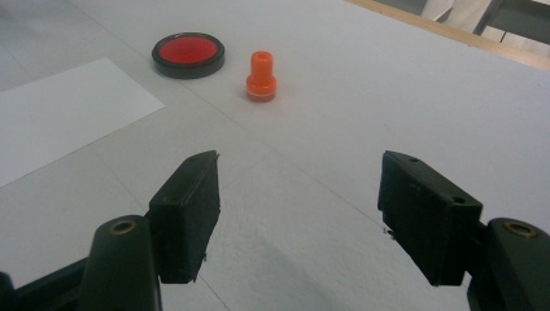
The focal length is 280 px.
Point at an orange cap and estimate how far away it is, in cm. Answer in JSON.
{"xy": [260, 80], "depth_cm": 23.2}
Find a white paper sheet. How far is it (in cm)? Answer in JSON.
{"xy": [64, 110], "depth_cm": 22.4}
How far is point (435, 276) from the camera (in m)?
0.071
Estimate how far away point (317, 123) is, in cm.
22.9
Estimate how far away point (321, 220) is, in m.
0.171
